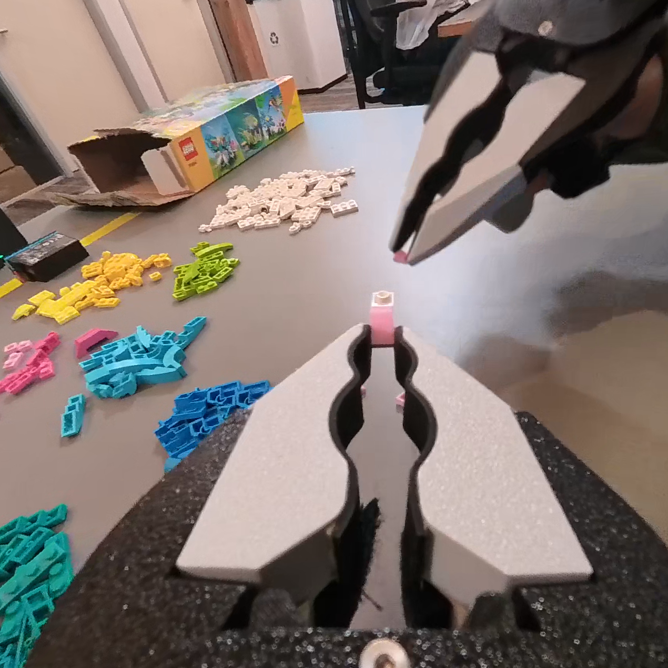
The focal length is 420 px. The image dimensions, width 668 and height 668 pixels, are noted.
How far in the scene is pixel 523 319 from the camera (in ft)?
0.791

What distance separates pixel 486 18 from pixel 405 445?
8.42 inches

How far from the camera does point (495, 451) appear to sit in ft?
0.262

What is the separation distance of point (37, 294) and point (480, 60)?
41.5cm

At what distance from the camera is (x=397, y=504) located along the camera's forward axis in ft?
0.566

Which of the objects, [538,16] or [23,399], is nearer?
[538,16]

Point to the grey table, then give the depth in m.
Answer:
[613, 414], 0.177 m

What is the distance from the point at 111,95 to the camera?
13.441 ft

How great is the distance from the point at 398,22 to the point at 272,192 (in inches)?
70.11

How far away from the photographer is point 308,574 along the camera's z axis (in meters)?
0.067

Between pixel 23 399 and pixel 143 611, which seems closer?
pixel 143 611

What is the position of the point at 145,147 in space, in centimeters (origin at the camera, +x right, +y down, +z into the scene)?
(-22.8, -22.7, 59.1)

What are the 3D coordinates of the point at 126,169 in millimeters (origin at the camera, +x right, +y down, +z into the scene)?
(-275, -217, 642)

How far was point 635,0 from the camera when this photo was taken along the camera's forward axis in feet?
0.554

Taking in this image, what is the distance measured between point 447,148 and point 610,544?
19.3 cm

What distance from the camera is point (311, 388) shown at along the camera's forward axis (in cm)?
10.3

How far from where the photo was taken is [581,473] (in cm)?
7.3

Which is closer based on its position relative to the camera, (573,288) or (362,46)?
(573,288)
